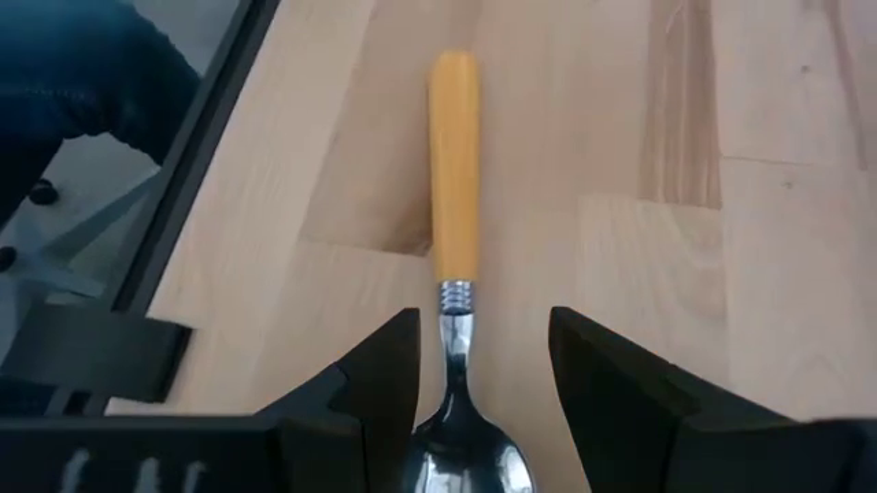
Query: The handle less wide than 30 millimetres? Write 1 for yes and 0 for no.
Result: 1
Query: Say the depth of the handle. Give it in mm. Roughly is fine. Spell it out.
Result: one hundred sixty-one millimetres
